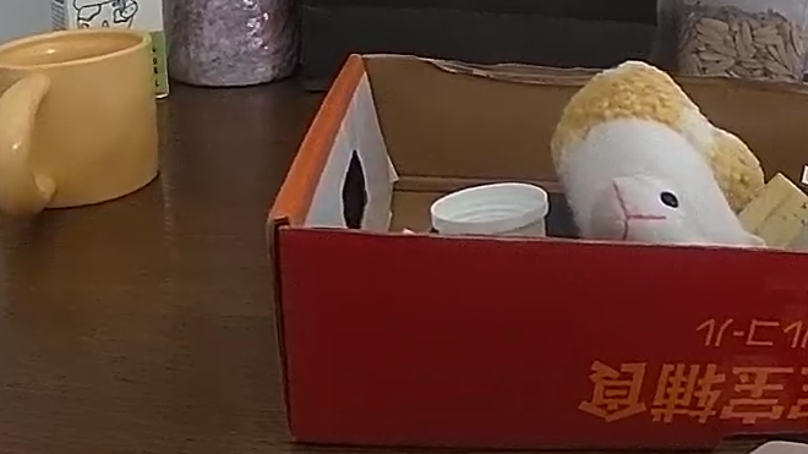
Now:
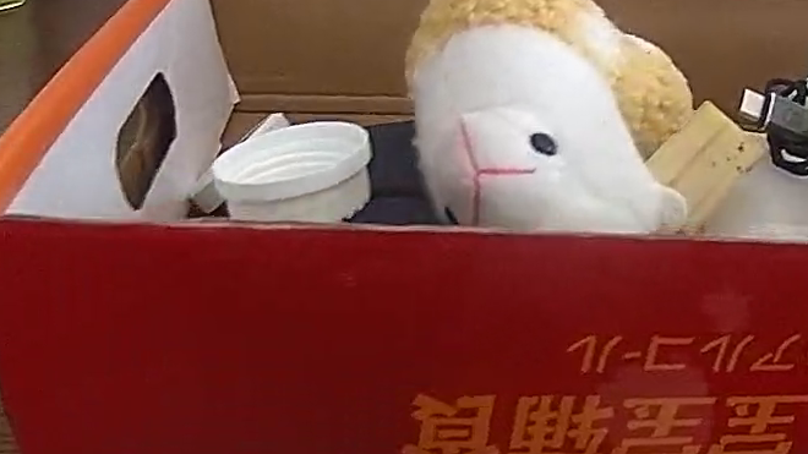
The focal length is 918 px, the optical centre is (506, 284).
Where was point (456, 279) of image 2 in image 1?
[627, 277]
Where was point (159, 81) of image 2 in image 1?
[355, 157]
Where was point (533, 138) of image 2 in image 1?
[662, 195]
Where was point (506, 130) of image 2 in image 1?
[644, 189]
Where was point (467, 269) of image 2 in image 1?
[635, 270]
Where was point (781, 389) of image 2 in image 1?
out of view
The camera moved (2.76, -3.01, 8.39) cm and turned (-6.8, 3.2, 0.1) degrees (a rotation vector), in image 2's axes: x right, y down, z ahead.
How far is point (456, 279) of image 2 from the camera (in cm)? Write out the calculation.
In image 1: (627, 277)
Lens distortion: small
With the camera's turn undone = (627, 277) rotated by (6.8, -3.2, -0.1) degrees = (576, 168)
Disparity in x = 576 - 456 = 120 px
Pixels from centre = 576 - 506 = 70 px
Depth = (focal length * move right - pixels from centre * move ahead) / disparity = (918 * 2.76 - 70 * 8.39) / 120 = (2533.68 - 587.3) / 120 = 1946.38 / 120 = 16.2 cm
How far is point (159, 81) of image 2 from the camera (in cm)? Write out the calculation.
In image 1: (355, 157)
Lens distortion: too large to triangulate
Depth ~ 27.4 cm
